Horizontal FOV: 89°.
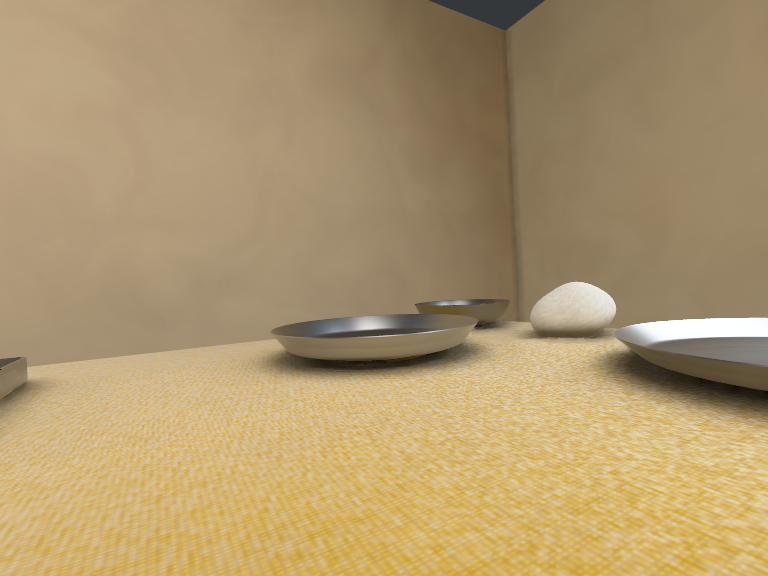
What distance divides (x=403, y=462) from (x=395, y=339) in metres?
0.239

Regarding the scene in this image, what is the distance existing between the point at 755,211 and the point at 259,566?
1.953 m

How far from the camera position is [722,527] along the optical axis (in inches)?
6.30

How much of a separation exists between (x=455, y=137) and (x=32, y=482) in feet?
7.393

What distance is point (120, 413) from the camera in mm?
361

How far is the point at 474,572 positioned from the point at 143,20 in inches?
76.07

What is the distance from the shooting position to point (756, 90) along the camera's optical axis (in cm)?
142.1

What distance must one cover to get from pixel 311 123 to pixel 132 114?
68.8cm

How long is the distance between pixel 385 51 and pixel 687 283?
1.750 metres

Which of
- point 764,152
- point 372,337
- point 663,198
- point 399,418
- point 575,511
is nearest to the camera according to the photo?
point 575,511

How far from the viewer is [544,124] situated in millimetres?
2190

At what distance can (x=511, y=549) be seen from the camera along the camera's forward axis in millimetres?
153

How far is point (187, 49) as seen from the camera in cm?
151.6

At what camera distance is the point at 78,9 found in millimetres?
1349

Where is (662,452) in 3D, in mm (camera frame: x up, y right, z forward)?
(-96, 163, 228)

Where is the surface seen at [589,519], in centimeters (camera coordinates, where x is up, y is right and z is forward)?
(-10.0, 8.9, 17.0)

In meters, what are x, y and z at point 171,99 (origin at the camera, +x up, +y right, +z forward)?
(0.716, -0.807, 1.485)

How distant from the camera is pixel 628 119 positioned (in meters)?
1.805

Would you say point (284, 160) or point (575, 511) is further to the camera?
point (284, 160)

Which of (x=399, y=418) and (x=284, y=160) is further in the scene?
(x=284, y=160)

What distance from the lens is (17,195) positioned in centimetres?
126.1

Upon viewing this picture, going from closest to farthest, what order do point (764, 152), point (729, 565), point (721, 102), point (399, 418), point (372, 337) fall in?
point (729, 565), point (399, 418), point (372, 337), point (764, 152), point (721, 102)

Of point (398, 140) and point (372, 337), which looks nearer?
point (372, 337)
